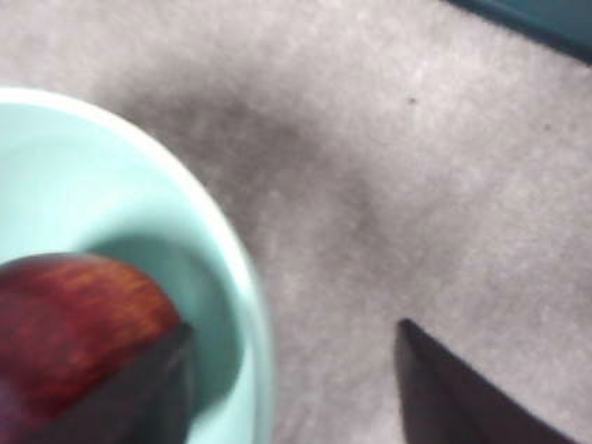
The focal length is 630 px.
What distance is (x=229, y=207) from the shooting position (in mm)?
175

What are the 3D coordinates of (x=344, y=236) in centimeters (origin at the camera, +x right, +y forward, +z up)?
(1.3, 16.9, -0.4)

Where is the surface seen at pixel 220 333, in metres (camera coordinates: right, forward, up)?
(-0.019, 0.162, -0.028)

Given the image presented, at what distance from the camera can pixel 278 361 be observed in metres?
0.170

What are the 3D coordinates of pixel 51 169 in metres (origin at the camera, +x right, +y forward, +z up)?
(-0.062, 0.160, 0.013)

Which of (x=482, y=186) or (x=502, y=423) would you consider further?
(x=482, y=186)

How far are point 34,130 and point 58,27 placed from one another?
0.191 ft

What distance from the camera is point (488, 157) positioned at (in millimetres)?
163

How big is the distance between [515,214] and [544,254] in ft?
0.039

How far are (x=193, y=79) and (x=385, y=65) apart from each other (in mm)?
54

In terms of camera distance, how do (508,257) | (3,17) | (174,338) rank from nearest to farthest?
1. (174,338)
2. (508,257)
3. (3,17)

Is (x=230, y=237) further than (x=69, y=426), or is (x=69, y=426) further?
(x=230, y=237)

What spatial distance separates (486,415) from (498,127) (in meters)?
0.095

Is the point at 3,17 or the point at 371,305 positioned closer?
the point at 371,305

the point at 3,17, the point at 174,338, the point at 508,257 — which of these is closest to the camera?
the point at 174,338

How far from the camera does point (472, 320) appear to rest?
0.161 meters

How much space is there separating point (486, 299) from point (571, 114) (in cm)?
5.1

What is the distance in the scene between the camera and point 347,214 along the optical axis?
0.169 meters

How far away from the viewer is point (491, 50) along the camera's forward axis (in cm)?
16.4

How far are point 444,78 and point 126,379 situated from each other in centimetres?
11.2

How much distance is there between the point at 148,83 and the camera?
18.2cm

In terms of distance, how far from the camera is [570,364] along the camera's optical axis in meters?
0.156

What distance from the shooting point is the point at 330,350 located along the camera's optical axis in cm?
16.8
